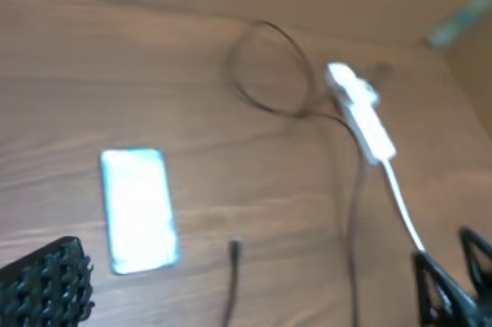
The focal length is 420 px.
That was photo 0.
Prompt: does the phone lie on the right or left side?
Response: left

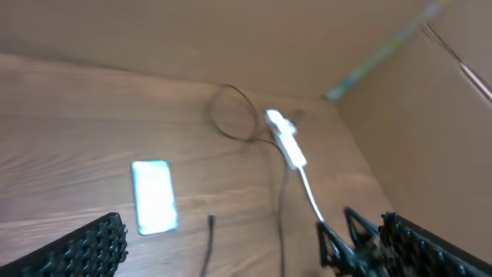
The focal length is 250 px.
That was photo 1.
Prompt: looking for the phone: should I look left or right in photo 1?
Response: left

